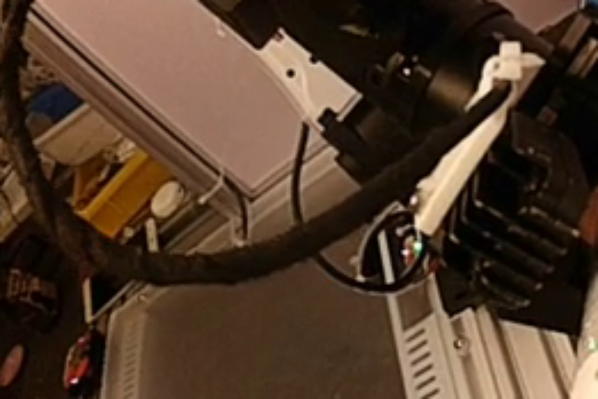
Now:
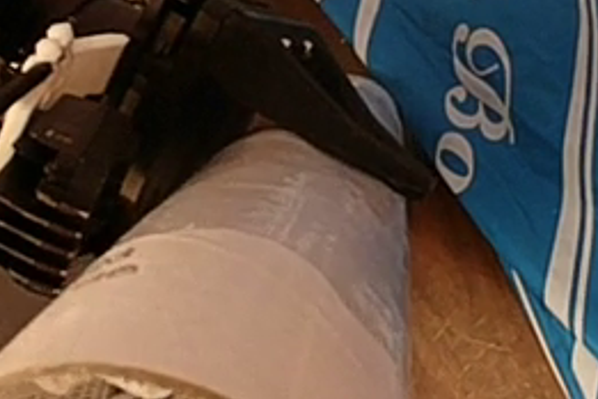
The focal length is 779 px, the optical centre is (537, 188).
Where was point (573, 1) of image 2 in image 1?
out of view
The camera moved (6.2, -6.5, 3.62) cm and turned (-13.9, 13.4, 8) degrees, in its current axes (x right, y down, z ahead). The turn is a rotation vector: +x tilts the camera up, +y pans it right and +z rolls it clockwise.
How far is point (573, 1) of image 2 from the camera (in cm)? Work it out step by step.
Same point in image 1: out of view, so can't triangulate
Estimated depth ~ 43.5 cm
